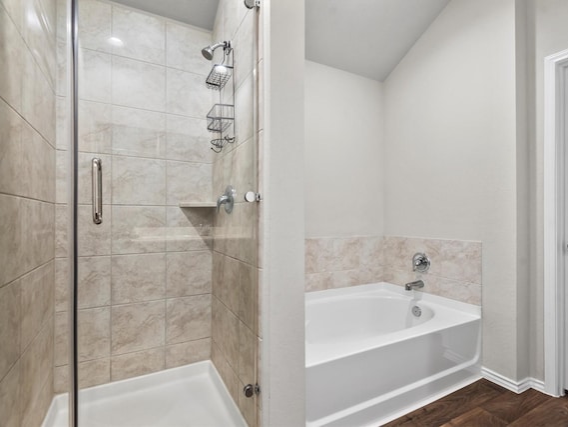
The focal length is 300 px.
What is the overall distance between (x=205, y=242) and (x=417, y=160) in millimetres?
1822

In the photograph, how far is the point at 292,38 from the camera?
1.23 m

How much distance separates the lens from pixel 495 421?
1.51 meters

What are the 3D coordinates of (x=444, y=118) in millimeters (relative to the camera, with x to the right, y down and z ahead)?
(1210, -714, 2245)

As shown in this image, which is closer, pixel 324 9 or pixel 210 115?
pixel 210 115

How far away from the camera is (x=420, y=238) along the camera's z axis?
7.90ft

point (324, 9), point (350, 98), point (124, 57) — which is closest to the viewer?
point (124, 57)

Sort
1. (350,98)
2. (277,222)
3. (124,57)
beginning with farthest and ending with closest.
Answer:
(350,98)
(124,57)
(277,222)

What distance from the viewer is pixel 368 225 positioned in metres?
2.70

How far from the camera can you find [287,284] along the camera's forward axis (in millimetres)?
1229

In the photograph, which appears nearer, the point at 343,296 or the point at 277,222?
the point at 277,222

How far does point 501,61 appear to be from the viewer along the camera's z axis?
187 cm

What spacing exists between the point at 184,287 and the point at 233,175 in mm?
727

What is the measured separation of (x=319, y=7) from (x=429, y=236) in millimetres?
1898

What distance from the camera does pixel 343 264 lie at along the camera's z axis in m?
2.54

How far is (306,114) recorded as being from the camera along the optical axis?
244 centimetres

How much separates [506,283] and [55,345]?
2468mm

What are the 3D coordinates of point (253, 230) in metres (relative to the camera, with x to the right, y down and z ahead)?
(-0.13, 0.07, 1.31)

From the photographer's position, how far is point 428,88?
2.37 metres

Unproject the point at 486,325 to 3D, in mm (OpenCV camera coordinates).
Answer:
(1321, 728, 1941)

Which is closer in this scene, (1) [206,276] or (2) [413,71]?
(1) [206,276]

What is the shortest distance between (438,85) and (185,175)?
78.6 inches

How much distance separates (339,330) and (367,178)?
4.35ft
